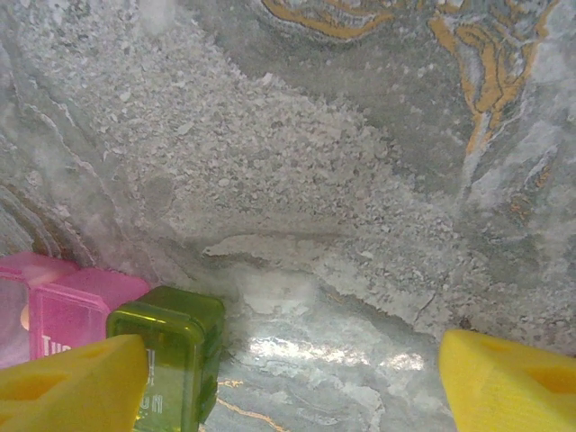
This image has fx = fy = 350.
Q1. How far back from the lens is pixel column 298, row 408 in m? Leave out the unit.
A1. 0.118

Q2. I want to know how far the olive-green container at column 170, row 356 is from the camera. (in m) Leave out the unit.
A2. 0.096

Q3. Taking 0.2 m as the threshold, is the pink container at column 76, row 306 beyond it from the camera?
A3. Nope

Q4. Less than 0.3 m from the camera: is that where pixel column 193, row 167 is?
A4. Yep

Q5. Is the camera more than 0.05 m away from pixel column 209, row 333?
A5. Yep

